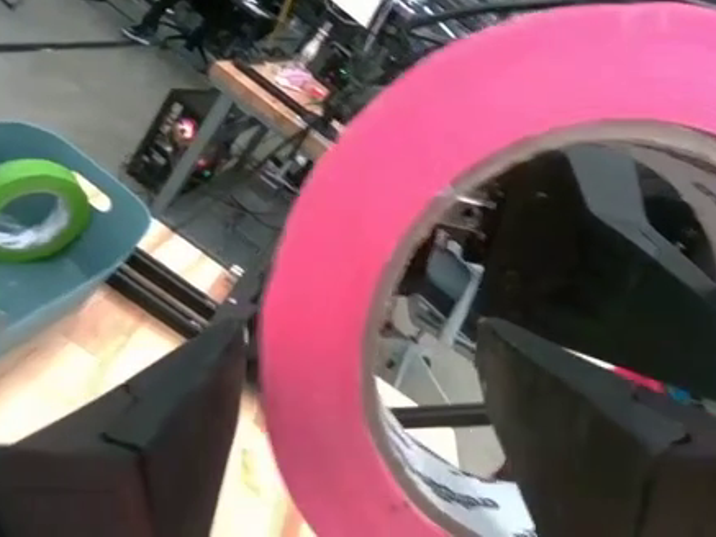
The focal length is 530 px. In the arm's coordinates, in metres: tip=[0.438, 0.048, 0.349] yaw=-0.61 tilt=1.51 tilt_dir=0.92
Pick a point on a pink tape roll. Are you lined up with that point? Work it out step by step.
Pink tape roll: at (643, 67)
Spot straight below the gripper: (365, 339)
Offset right in the picture ≈ 0.003 m
Offset up in the picture ≈ -0.005 m, ignoring height (the point only appears above the landing spot because of the viewpoint)
Picture right, in the arm's axes = (cos(yaw), sin(yaw)) = (cos(-0.61), sin(-0.61)) = (0.820, -0.573)
Picture up, in the arm's axes = (-sin(yaw), cos(yaw)) = (0.573, 0.820)
Move = offset right × picture right + offset up × picture up = 0.003 × (0.820, -0.573) + (-0.005) × (0.573, 0.820) = (0.000, -0.006) m
New position = tip + move = (0.438, 0.048) + (0.000, -0.006) = (0.438, 0.042) m
Distance to move = √(0.000² + (-0.006)²) = 0.006 m
Lined up (within 0.02 m)? 0.006 < 0.02, so yes
